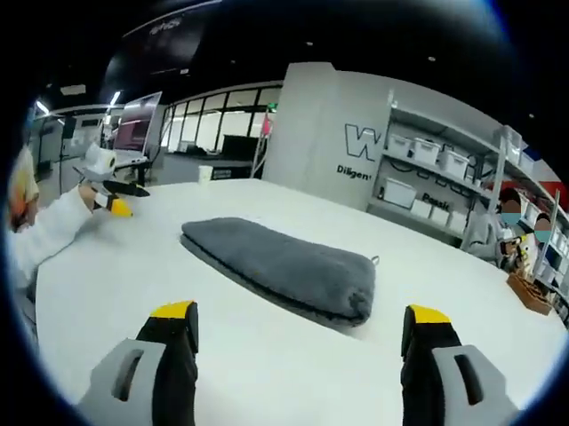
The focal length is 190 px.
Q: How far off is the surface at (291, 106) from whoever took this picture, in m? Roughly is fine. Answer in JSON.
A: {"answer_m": 2.52}
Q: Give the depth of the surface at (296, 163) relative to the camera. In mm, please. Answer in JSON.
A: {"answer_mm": 2740}
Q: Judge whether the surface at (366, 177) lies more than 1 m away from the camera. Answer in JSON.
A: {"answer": true}
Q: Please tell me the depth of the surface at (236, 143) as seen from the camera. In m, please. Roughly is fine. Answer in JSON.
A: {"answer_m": 3.60}
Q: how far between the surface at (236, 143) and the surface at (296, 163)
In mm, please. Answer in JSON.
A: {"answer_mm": 1716}
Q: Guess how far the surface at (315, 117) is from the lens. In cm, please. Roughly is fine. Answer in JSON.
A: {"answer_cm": 245}
